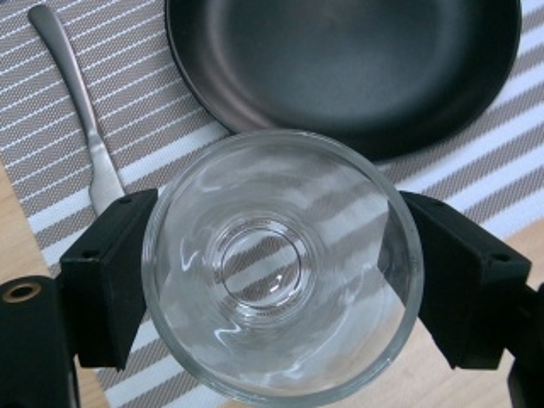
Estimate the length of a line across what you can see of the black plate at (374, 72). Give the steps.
True size ~ 18.2 cm
Edge pixels: (186, 79), (505, 79)
Apparent size = 505 - 186 = 319 px
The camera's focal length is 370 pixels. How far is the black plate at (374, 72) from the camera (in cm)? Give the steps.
Depth = focal length * true size / apparent size = 370 * 18.2 / 319 = 21.1 cm
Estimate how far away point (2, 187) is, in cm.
23.1
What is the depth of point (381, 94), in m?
0.23
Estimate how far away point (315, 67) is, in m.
0.23
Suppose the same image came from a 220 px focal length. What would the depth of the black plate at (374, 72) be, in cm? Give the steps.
Depth = focal length * true size / apparent size = 220 * 18.2 / 319 = 12.6 cm
